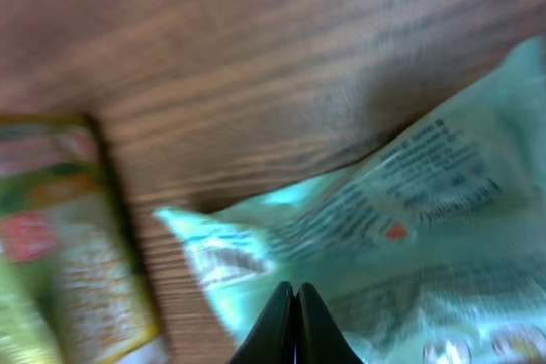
Q1. What would it take, sideways and vertically, for the arm to point at the packet seen at (44, 195)? (in inches) Answer in a sentence.
A1. Translate 3.5 in to the left and 0.7 in up.

Q2. What's the approach-axis offset to the packet seen at (44, 195) from the fingertips? (in inches) Tell me briefly.
A2. 1.2 in from the fingertips.

